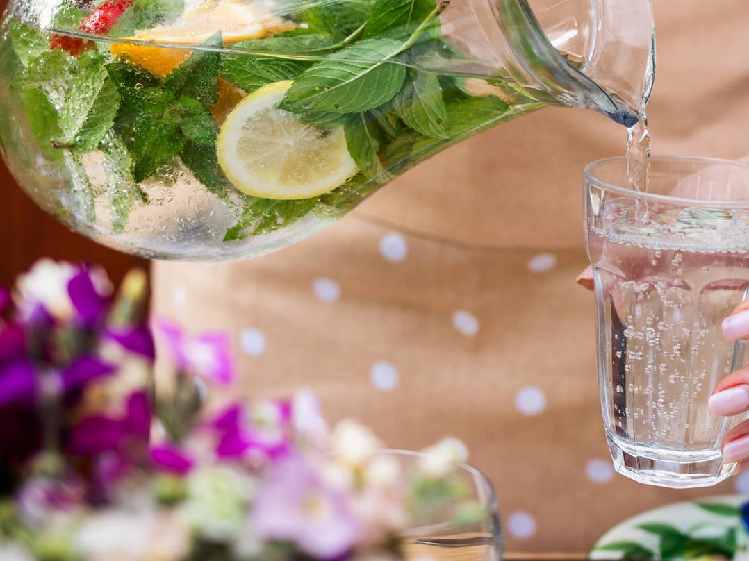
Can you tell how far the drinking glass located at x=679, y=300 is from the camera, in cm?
About 68.6 cm.
